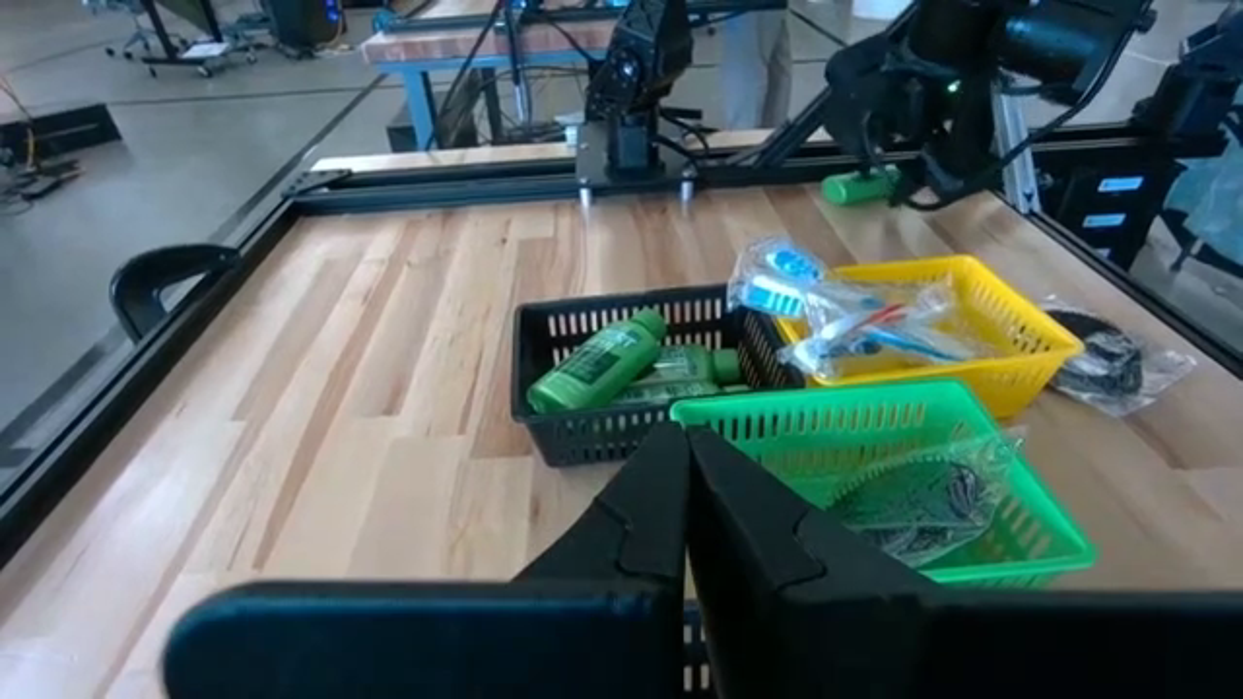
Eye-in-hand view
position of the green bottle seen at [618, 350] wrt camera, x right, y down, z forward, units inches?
(-0.2, -0.1, 14.4)

